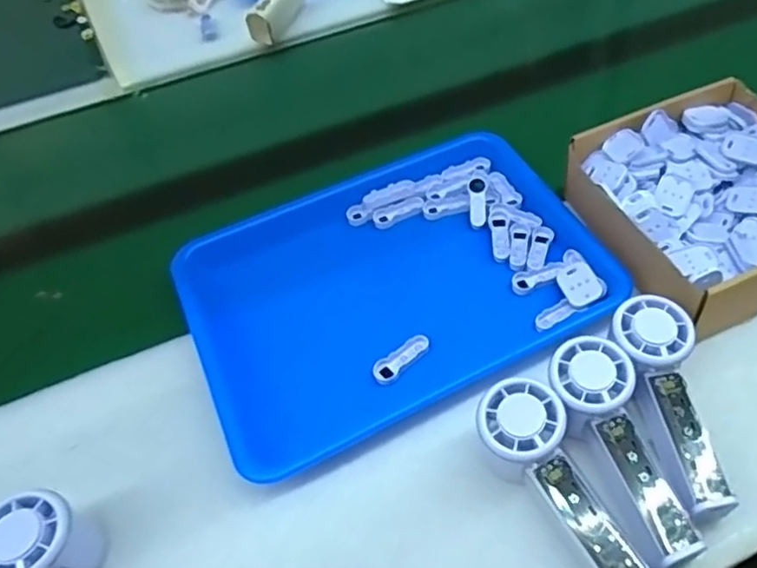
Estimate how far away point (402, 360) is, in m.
0.506
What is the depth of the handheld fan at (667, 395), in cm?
44.8
